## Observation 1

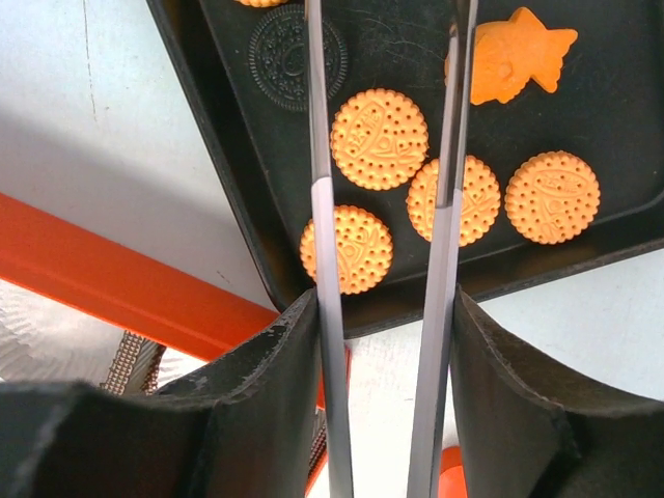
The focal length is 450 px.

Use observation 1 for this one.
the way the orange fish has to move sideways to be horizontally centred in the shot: left.
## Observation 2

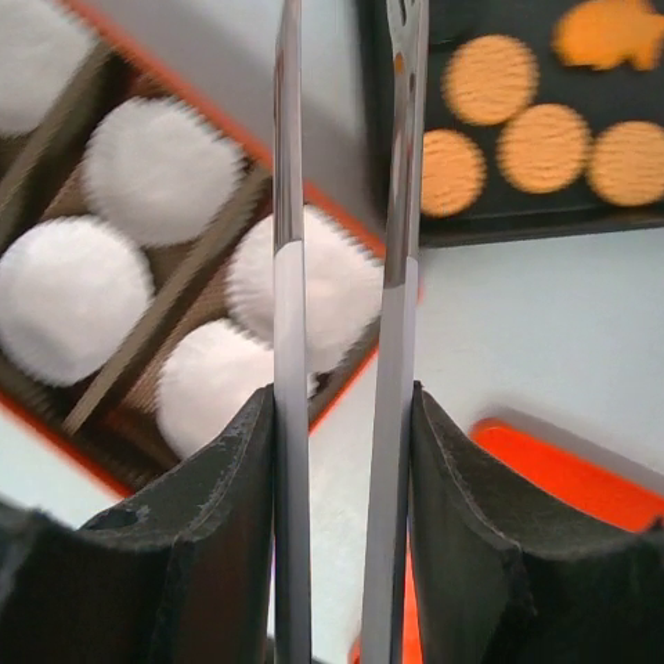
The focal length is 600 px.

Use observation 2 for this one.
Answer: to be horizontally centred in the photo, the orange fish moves left.
